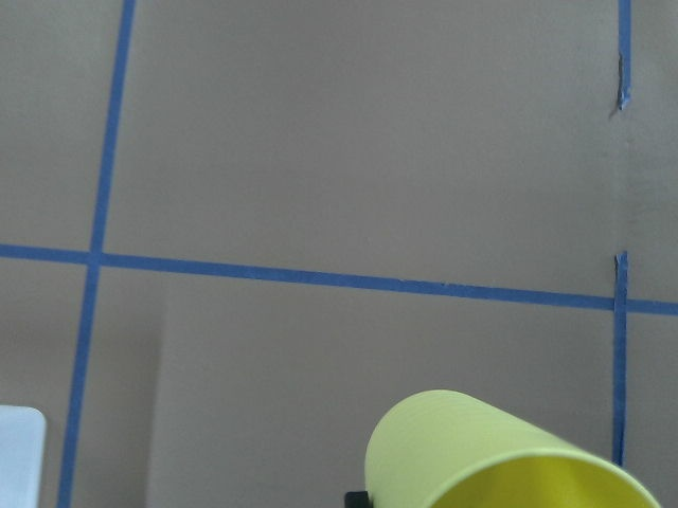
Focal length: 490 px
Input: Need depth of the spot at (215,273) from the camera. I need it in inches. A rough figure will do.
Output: around 15 inches
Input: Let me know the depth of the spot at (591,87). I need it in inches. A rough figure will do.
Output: around 15 inches
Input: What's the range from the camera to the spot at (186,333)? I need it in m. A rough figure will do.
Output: around 0.37 meters
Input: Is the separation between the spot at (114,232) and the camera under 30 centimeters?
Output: no
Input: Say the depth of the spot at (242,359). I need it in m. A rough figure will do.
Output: around 0.37 meters
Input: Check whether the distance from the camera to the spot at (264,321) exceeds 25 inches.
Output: no
